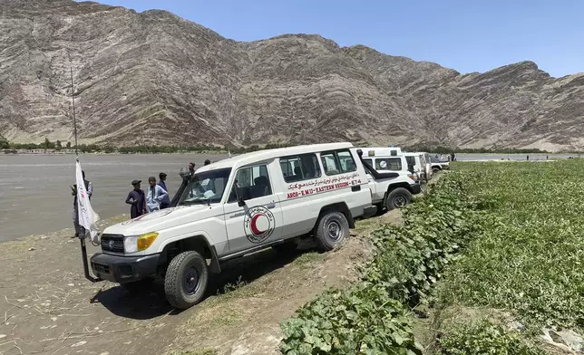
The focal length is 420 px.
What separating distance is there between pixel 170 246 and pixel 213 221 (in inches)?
33.5

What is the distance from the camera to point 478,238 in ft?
28.0

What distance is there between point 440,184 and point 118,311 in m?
15.5

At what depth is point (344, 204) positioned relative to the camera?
32.6 feet

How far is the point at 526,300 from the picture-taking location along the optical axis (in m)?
5.48

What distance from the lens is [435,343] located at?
484 cm

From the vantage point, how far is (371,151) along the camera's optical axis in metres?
17.9

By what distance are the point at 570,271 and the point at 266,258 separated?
6277 mm

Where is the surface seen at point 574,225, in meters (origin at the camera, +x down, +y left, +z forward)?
(0.99, -5.89, 8.78)

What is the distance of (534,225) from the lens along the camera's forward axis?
890 cm

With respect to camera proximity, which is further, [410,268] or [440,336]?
[410,268]

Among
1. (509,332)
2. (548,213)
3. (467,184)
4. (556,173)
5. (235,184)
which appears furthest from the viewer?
(556,173)

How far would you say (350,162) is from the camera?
1035 cm

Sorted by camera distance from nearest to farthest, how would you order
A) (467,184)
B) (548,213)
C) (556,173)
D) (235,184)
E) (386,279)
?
(386,279) → (235,184) → (548,213) → (467,184) → (556,173)

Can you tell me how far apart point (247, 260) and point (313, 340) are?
6631 mm

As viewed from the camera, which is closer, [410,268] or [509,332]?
[509,332]

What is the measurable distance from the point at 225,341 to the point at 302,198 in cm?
419

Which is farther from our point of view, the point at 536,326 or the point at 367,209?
the point at 367,209

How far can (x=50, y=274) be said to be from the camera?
977 cm

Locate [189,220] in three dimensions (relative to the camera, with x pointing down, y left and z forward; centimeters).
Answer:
(75, 178, 733)

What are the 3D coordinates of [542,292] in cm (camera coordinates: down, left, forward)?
(152, -331, 557)

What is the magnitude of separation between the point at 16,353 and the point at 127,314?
172 cm

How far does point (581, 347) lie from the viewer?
4.56 metres
